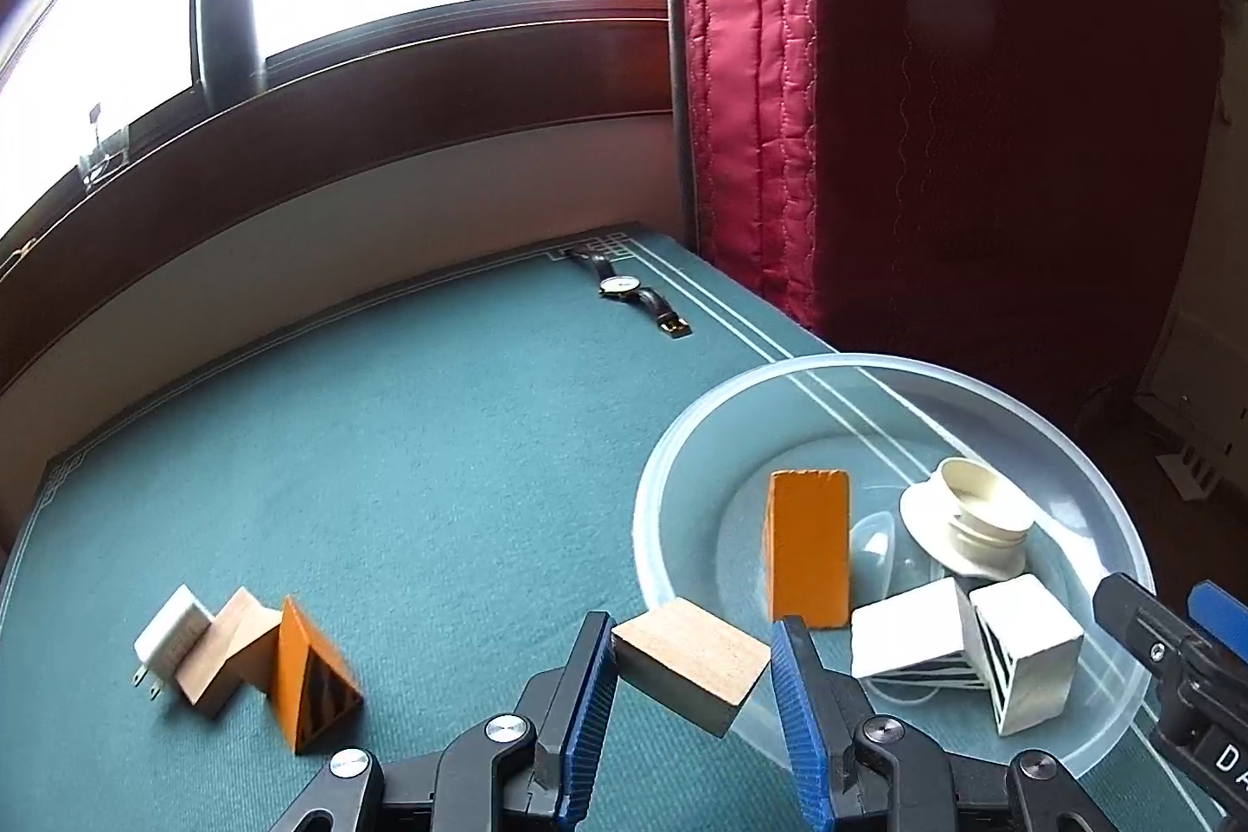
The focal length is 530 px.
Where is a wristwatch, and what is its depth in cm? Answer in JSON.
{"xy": [635, 293], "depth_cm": 37.7}
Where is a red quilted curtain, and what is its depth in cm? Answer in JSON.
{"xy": [864, 120], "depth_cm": 28.3}
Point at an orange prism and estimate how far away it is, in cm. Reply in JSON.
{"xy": [306, 682], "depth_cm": 14.0}
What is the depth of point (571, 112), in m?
0.414
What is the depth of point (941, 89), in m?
0.277
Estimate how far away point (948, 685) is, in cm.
17.3
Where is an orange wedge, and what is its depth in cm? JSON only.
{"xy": [808, 548], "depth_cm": 19.4}
